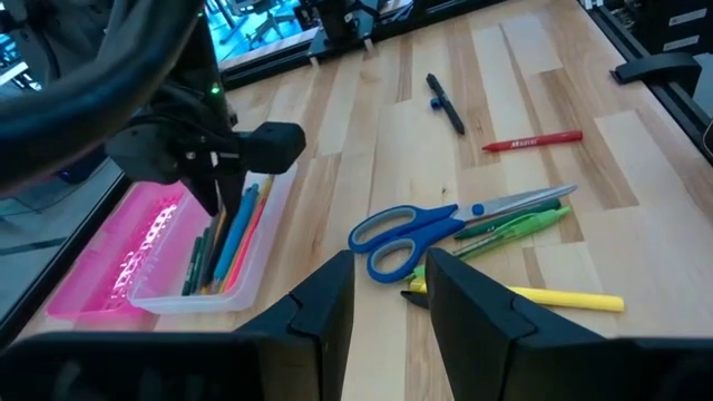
Q: Which is nearer the left edge of the frame, the scissors or the red crayon?
A. the red crayon B. the scissors
A: B
Q: Should a hand pushing the scissors toward the gripper rest on its left side, camera's view?
A. yes B. no
A: B
Q: If the gripper pushed the red crayon sideways away from itself, which way would the red crayon slide, left or right, from the camera's view?
A. right B. left
A: A
